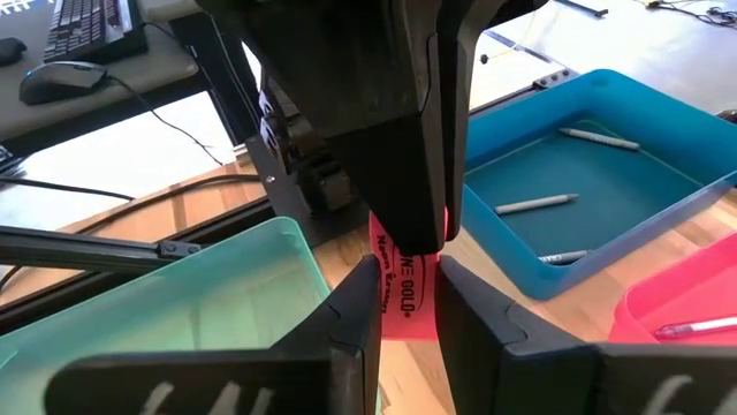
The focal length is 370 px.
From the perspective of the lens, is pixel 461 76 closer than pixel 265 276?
Yes

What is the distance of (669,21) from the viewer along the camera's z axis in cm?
241.0

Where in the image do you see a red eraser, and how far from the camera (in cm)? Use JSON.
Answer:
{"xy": [405, 299], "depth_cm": 10.3}

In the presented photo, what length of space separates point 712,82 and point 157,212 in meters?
2.563

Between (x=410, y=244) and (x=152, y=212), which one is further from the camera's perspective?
(x=152, y=212)

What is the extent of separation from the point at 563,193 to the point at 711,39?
8.868 feet

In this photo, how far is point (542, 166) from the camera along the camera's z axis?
0.430 metres

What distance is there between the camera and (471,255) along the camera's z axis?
0.362 metres

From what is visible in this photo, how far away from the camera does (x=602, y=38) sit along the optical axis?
2.350m

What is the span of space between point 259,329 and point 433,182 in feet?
0.953

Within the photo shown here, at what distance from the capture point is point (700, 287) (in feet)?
1.028

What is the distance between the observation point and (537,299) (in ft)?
1.060

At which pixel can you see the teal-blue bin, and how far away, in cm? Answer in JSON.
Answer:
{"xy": [679, 138], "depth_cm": 38.9}

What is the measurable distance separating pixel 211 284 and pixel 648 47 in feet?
9.153

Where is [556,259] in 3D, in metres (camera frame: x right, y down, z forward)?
(0.168, 0.048, 0.345)

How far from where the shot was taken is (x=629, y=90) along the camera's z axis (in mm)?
420

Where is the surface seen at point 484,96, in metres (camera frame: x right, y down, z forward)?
(0.157, -0.163, 0.542)

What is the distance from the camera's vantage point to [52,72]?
1.737 ft

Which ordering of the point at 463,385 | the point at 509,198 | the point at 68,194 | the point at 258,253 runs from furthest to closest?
the point at 68,194 > the point at 509,198 > the point at 258,253 > the point at 463,385
